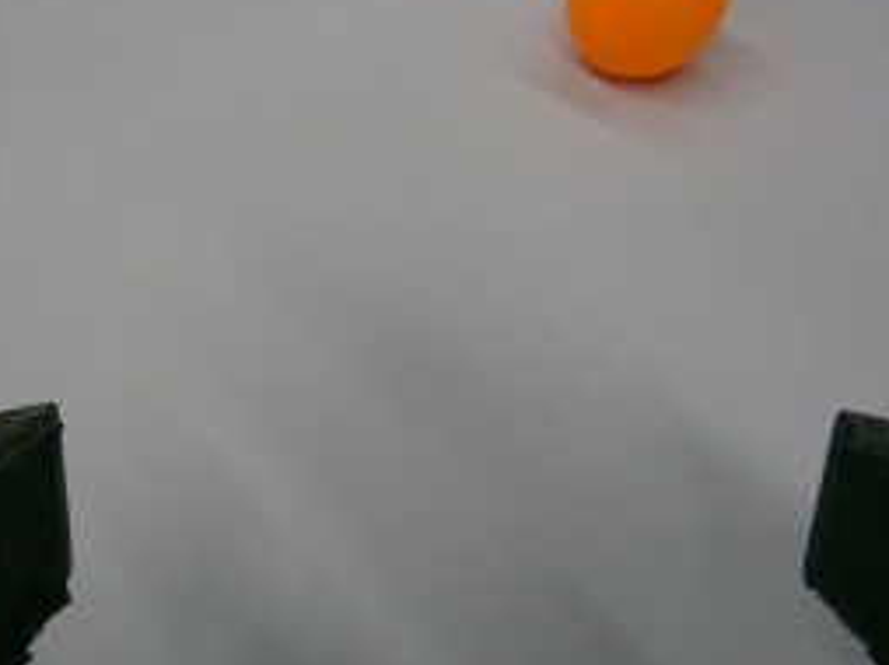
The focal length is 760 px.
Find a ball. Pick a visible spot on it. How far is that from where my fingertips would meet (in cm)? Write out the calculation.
Where the fingertips would meet: at (419, 415), depth ≈ 11.2 cm
Ball: at (652, 8), depth ≈ 18.2 cm
Forward = object depth − fingertip depth = 18.2 − 11.2 = 7.0 cm
Right of the fingertips ≈ 6.2 cm
Down from the fingertips ≈ -9.4 cm
Total distance = √(forward² + right² + down²) = √(7.0² + 6.2² + (-9.4)²) = 13.3 cm
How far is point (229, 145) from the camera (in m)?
0.20
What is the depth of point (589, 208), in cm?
17.6
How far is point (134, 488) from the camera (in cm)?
14.3
